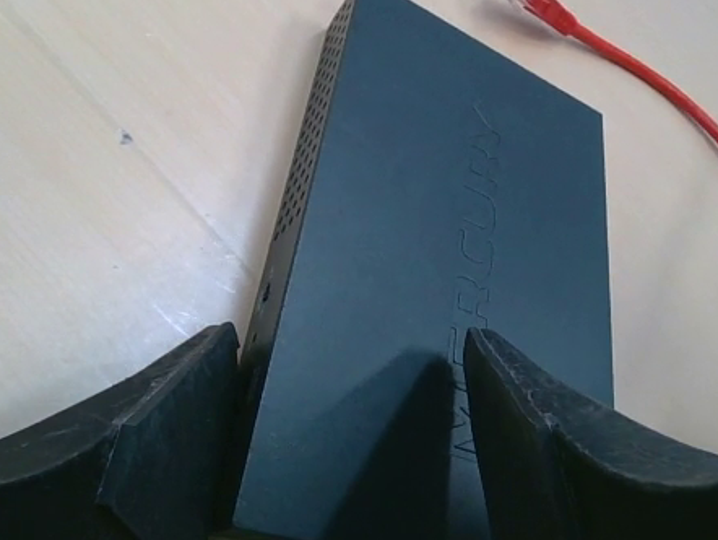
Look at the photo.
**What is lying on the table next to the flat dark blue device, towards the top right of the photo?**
A red cable

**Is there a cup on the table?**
No, there is no cup in view.

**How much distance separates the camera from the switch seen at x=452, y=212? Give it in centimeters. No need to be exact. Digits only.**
17

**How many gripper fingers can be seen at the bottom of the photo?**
Two fingers

